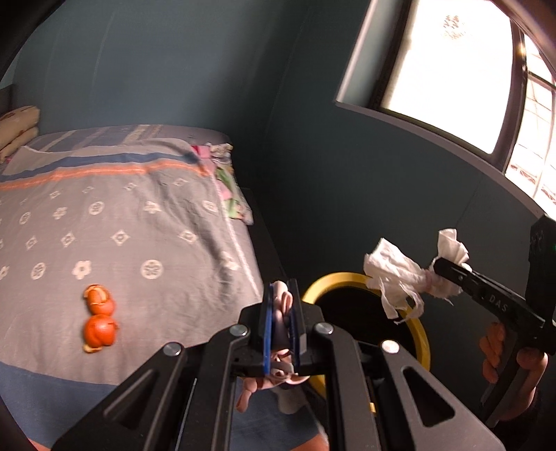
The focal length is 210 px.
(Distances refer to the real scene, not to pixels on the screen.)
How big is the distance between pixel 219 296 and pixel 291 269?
0.735m

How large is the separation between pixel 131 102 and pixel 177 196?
1295mm

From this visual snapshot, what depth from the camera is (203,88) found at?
1.184 metres

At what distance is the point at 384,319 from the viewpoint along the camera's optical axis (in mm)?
387

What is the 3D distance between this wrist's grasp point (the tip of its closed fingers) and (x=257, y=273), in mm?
333

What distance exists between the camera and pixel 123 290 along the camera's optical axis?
0.295 m

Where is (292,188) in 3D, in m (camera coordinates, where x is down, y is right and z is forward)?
(-0.251, 0.077, 1.101)

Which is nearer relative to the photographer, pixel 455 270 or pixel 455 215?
pixel 455 270

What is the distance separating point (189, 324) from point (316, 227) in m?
0.688

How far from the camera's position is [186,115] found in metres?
1.268

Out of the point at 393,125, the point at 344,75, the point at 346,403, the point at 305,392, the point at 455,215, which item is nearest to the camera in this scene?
the point at 346,403

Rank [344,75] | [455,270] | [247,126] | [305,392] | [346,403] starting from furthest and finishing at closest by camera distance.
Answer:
1. [247,126]
2. [344,75]
3. [305,392]
4. [455,270]
5. [346,403]

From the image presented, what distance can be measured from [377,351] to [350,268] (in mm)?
653

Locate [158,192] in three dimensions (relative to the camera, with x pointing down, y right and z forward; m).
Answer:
(-0.119, -0.326, 0.510)

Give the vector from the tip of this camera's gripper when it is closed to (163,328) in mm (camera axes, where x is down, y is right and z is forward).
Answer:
(106, -173, 139)

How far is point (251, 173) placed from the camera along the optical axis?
172.3 cm

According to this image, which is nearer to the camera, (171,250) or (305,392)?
(305,392)

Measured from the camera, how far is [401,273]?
0.184 m

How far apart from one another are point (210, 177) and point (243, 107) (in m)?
1.054

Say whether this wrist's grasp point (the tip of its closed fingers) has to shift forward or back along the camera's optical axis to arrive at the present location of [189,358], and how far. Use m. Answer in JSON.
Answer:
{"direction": "back", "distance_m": 0.068}

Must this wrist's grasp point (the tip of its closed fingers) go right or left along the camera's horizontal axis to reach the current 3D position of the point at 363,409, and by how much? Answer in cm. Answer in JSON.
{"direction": "right", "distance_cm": 2.2}

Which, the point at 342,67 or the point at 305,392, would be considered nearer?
the point at 305,392

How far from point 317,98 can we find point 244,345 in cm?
110.6

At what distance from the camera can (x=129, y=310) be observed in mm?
271

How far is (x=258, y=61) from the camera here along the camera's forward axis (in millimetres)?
1149

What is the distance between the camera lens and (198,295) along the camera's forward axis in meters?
0.341

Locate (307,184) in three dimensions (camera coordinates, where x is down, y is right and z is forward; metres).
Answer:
(-0.239, 0.138, 0.964)
